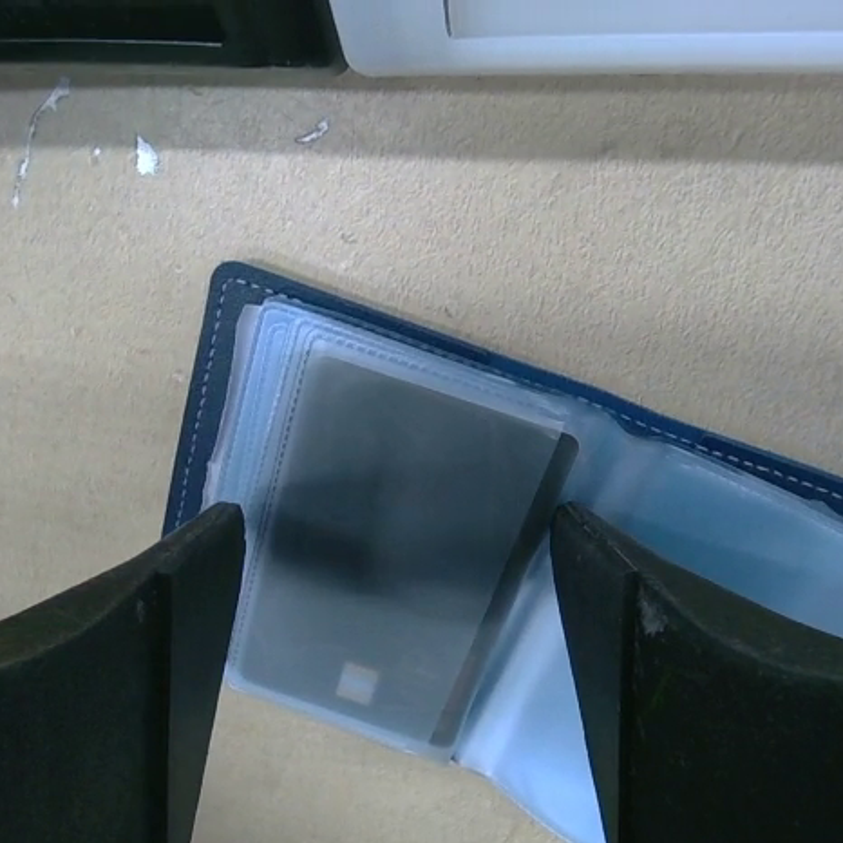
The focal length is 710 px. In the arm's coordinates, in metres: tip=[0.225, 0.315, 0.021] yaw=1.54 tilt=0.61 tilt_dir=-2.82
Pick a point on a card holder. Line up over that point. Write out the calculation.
Card holder: pixel (397, 460)
Where the gripper would land: (397, 519)
Offset right in the image ≈ 0.001 m
Offset up in the image ≈ 0.014 m
Image right, in the arm's axes = (cos(yaw), sin(yaw)) = (cos(1.54), sin(1.54)) = (0.031, 1.000)
Image up, in the arm's axes = (-sin(yaw), cos(yaw)) = (-1.000, 0.031)
Move = offset right · image right + offset up · image up = 0.001 · (0.031, 1.000) + 0.014 · (-1.000, 0.031) = (-0.014, 0.001) m
New position = tip + move = (0.225, 0.315) + (-0.014, 0.001) = (0.211, 0.316) m
Length of the move = √((-0.014)² + 0.001²) = 0.014 m
Lined up before moving (within 0.02 m)? 0.014 < 0.02, so yes
